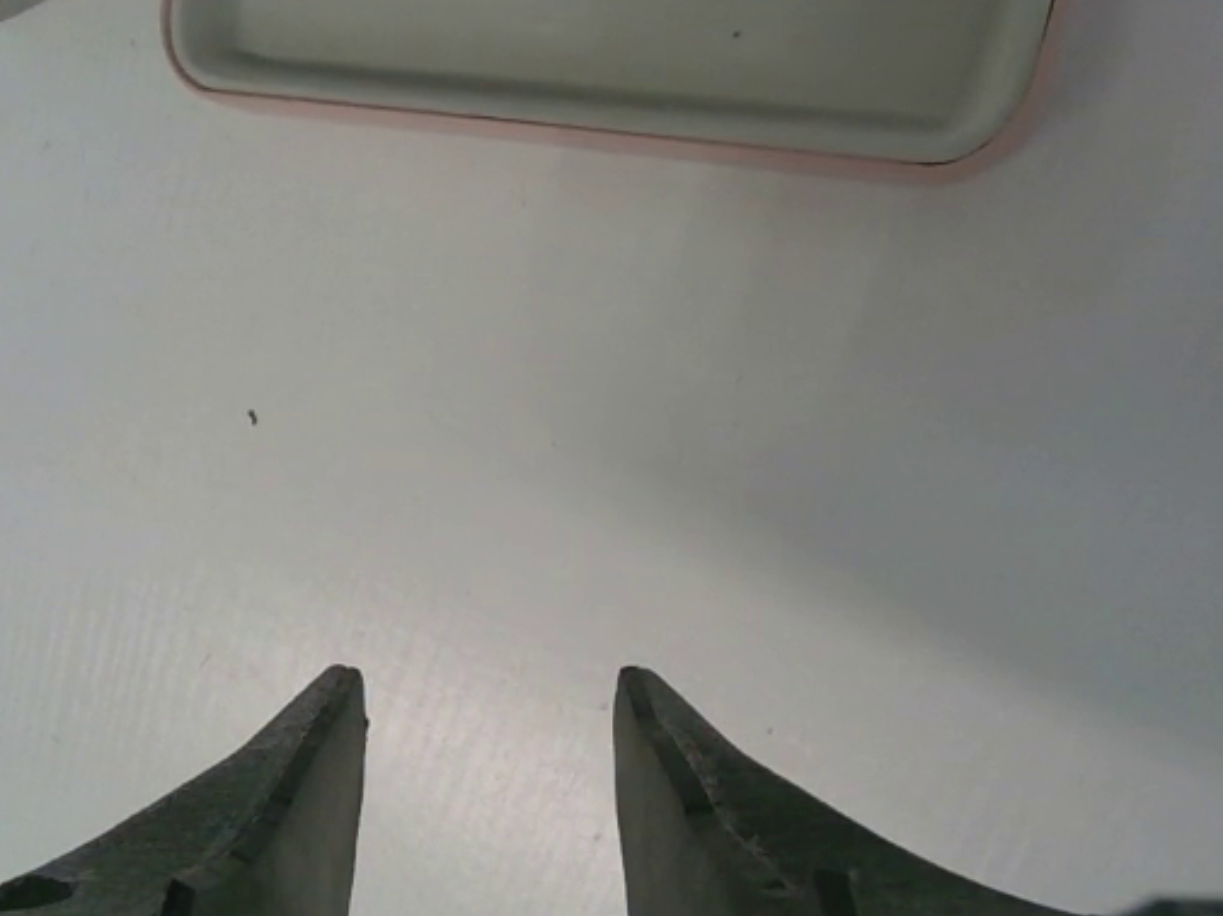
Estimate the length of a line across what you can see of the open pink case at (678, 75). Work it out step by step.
True size ~ 15.7 cm
Opposite edges: (182, 75), (1032, 75)
Apparent size = 1032 - 182 = 850 px
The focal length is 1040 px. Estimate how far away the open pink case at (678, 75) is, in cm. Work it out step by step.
Distance = focal length * true size / apparent size = 1040 * 15.7 / 850 = 19.2 cm
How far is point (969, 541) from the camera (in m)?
0.17
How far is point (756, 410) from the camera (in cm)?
18.5
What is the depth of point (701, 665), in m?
0.20
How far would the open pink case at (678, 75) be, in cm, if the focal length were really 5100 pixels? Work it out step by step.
Distance = focal length * true size / apparent size = 5100 * 15.7 / 850 = 94.2 cm
